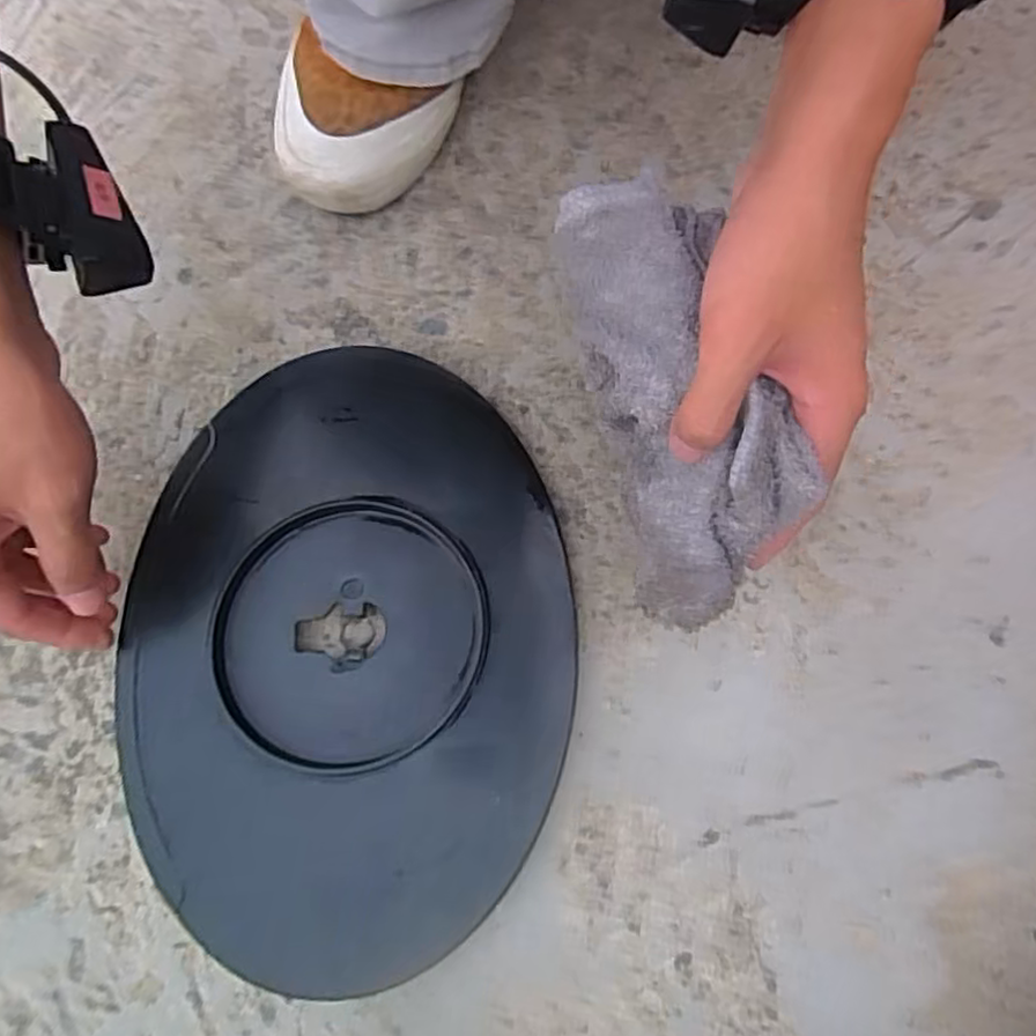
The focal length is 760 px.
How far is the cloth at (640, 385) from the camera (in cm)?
30.8
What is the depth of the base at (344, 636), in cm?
37.9
